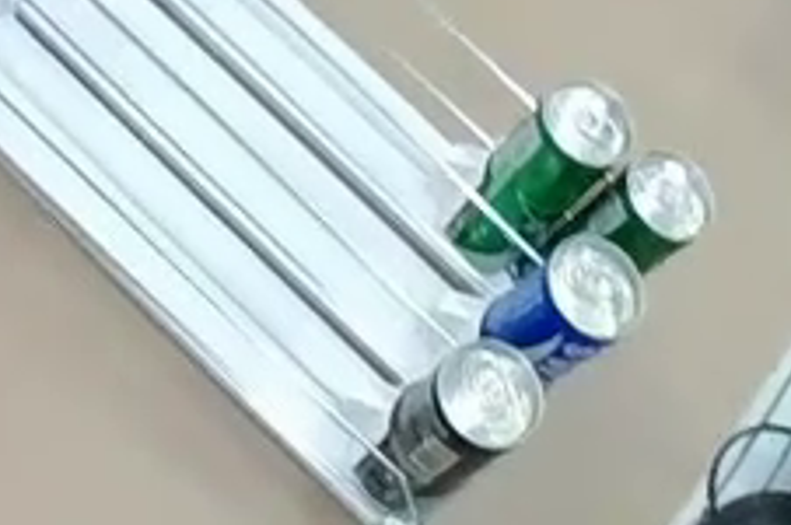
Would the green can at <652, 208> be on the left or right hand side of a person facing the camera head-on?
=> left
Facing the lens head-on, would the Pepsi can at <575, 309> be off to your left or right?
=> left
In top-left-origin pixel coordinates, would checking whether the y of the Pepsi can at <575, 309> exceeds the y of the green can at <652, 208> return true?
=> yes
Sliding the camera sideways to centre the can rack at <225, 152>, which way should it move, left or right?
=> left
